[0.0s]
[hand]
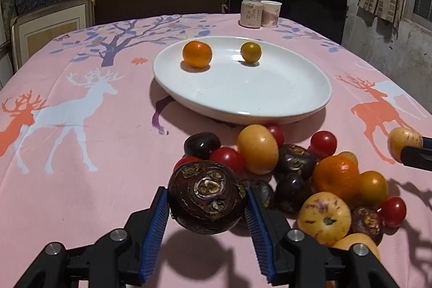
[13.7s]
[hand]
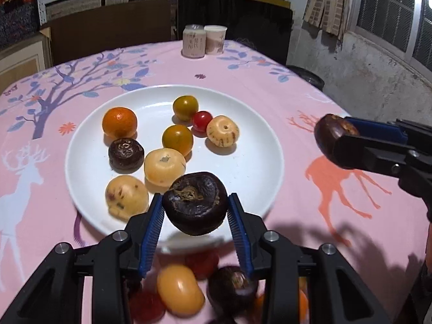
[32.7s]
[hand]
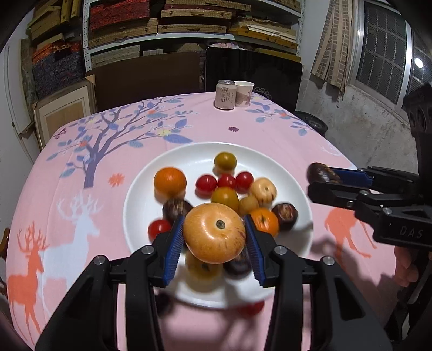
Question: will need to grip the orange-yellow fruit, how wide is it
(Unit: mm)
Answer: roughly 41 millimetres

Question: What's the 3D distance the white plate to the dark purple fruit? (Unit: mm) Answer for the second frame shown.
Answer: roughly 152 millimetres

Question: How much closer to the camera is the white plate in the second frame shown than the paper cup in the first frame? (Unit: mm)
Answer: 358 millimetres

